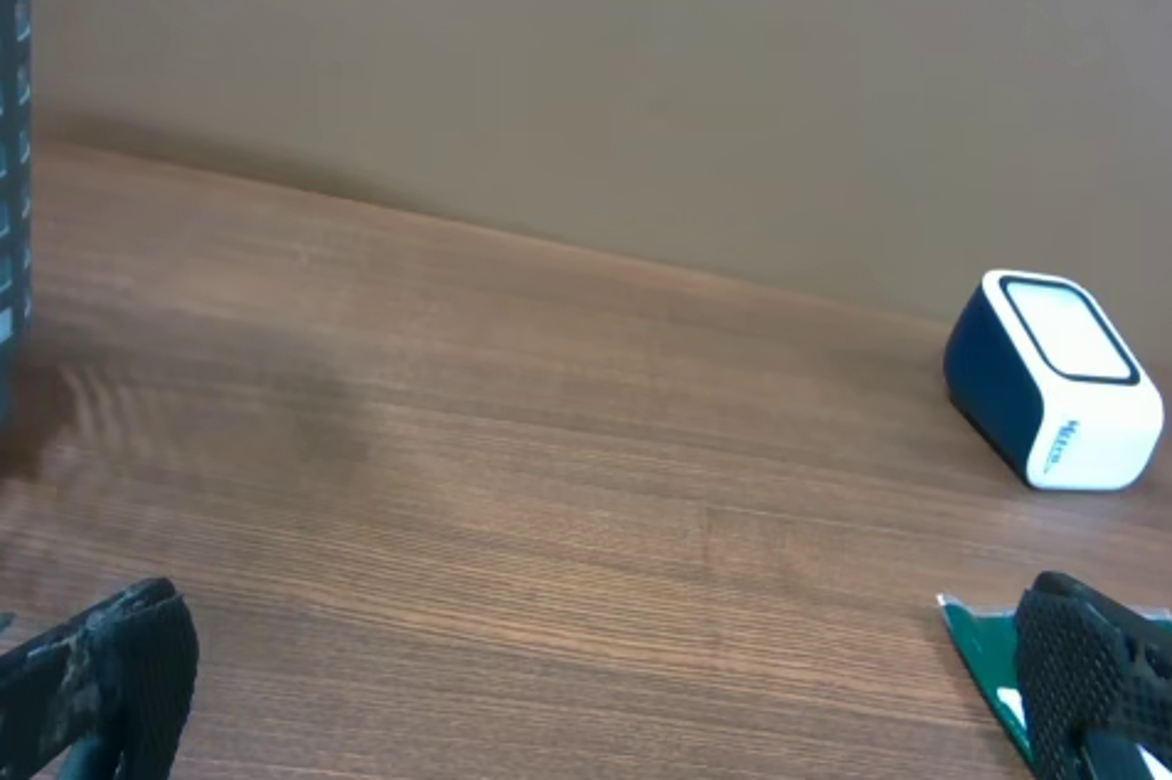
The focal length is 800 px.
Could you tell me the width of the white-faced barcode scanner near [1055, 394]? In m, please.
0.139 m wide.
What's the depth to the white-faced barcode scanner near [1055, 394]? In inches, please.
Its depth is about 17.3 in.
